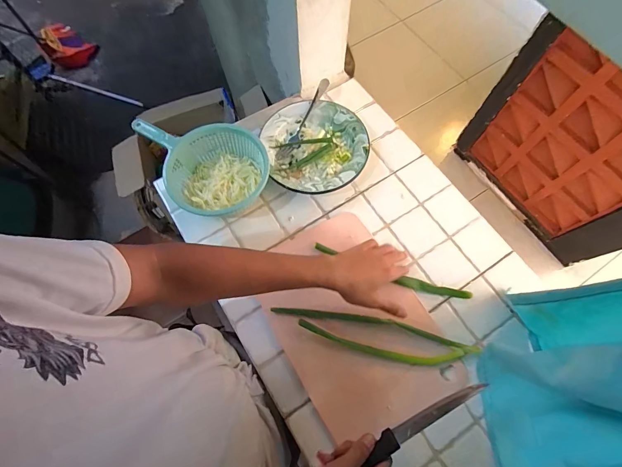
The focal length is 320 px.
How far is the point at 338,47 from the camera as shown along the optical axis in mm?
683

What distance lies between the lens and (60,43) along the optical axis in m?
1.849

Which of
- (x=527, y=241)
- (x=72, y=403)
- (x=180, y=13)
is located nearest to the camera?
(x=72, y=403)

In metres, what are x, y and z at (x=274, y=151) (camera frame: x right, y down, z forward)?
(-0.074, -0.166, 0.643)

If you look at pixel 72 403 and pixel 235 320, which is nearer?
pixel 72 403

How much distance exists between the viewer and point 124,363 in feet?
0.824

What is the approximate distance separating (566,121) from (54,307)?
1.551 m

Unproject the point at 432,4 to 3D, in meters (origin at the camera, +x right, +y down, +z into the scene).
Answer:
(0.850, -1.600, 2.224)

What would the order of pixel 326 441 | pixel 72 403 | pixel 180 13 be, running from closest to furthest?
pixel 72 403 < pixel 326 441 < pixel 180 13

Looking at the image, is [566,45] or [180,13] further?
[180,13]

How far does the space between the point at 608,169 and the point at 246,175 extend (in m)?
1.306

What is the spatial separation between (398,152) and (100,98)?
6.152ft

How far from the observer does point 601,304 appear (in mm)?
366

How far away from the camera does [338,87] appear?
72.9 centimetres

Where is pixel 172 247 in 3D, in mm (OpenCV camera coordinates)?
(-164, 17, 376)

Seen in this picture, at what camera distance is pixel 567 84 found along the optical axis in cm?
111.4

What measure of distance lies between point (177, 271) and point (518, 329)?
53.8 cm

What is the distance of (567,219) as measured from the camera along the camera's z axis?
4.544ft

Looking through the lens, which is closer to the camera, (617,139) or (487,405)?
(487,405)

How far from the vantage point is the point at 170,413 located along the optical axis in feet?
0.856

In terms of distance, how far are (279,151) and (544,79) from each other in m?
1.125

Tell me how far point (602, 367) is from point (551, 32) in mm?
1181

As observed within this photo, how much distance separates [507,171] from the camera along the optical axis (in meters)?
1.532
